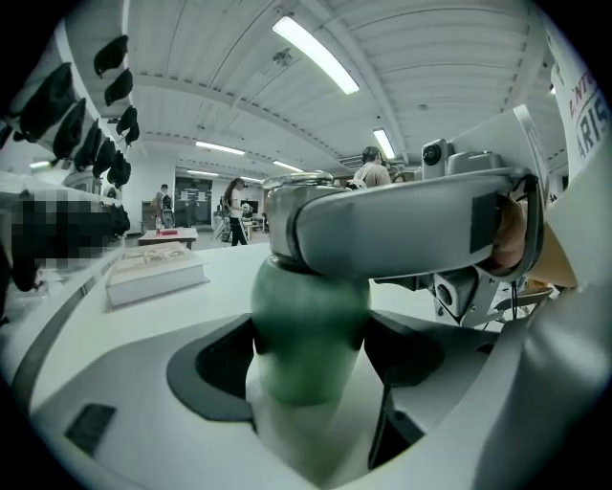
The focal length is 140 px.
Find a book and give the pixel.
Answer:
(159, 273)

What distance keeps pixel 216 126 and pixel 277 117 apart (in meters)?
1.475

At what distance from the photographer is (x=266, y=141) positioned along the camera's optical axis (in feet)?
10.774

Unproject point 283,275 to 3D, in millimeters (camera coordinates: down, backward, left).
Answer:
(17, -78, 13)

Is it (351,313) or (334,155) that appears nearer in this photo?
(351,313)

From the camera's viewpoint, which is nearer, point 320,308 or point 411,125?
point 320,308

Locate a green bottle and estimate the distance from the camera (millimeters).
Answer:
(311, 334), 76 millimeters

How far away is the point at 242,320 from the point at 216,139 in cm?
467.2

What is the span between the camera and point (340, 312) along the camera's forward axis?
76 millimetres

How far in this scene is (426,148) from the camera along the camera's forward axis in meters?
0.083

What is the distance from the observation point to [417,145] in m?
2.591

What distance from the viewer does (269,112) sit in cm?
212.6

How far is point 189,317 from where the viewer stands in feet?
0.480

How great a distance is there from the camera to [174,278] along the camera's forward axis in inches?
7.51

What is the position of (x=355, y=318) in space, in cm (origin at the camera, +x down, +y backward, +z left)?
(4.6, -8.1, -2.9)

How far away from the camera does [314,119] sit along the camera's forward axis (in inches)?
93.27

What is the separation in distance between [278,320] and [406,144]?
4.310 m

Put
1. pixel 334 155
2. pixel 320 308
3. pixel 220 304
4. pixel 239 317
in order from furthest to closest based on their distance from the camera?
pixel 334 155
pixel 220 304
pixel 239 317
pixel 320 308

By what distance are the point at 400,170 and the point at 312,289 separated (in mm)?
4895
